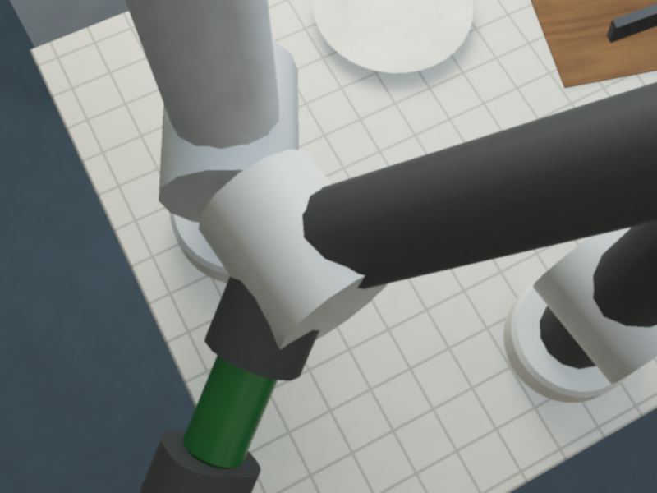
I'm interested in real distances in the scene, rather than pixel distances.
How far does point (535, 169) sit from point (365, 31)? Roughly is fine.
Estimated: 0.46 m.
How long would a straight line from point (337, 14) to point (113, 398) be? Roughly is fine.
approx 0.75 m
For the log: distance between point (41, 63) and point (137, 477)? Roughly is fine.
approx 0.70 m
